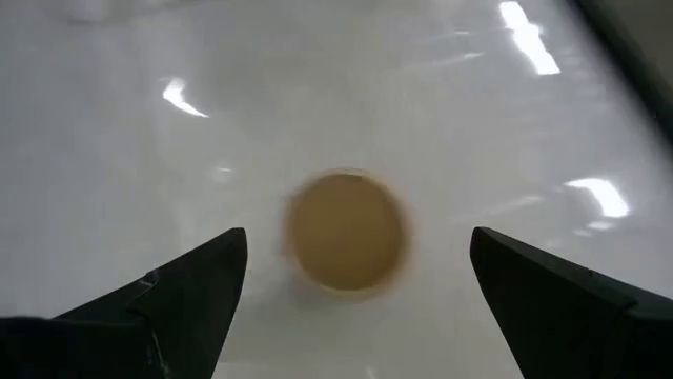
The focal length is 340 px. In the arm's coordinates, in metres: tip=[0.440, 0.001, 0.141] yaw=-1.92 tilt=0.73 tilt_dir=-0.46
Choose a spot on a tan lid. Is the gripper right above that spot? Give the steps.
Tan lid: at (346, 231)
Where the gripper would land: (351, 264)
Offset right in the image ~ -0.002 m
Offset up in the image ~ 0.015 m
Image right, in the arm's axes = (cos(yaw), sin(yaw)) = (cos(-1.92), sin(-1.92)) = (-0.342, -0.940)
Image up, in the arm's axes = (-sin(yaw), cos(yaw)) = (0.940, -0.342)
Move = offset right * image right + offset up * image up = -0.002 * (-0.342, -0.940) + 0.015 * (0.940, -0.342) = (0.015, -0.003) m
Target = tip + move = (0.440, 0.001) + (0.015, -0.003) = (0.455, -0.002) m
Distance to move = sqrt(0.015**2 + (-0.003)**2) = 0.015 m
Lined up (within 0.02 m)? 0.015 < 0.02, so yes
